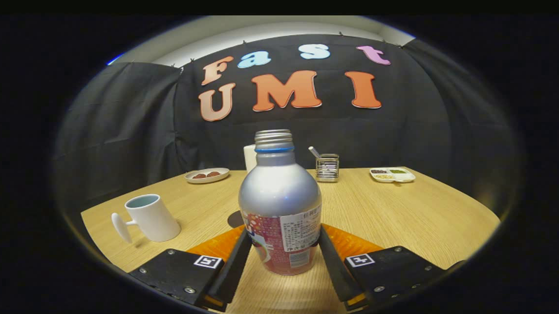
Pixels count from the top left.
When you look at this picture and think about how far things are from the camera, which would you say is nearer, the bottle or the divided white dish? The bottle
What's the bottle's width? 53 millimetres
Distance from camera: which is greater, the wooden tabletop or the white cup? The wooden tabletop
